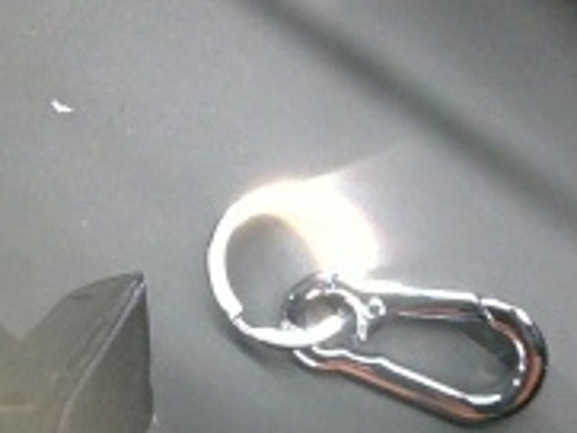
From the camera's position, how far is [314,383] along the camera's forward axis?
13.1 centimetres

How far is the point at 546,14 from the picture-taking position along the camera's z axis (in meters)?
0.149

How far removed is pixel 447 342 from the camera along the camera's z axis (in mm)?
132

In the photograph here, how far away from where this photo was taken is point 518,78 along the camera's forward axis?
5.74 inches

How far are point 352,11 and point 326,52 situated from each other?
0.011 metres

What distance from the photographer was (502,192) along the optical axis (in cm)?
14.0

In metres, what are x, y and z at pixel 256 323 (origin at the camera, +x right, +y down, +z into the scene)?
(-0.006, 0.021, 0.135)

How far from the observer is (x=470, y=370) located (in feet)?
0.429

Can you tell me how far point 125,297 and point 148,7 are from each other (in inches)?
3.25

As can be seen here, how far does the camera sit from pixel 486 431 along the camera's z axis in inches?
5.03

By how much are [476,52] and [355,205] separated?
1.65 inches

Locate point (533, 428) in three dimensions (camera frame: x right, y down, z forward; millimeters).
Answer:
(47, 41, 128)

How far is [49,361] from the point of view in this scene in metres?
0.074

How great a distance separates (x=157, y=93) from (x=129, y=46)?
12 millimetres
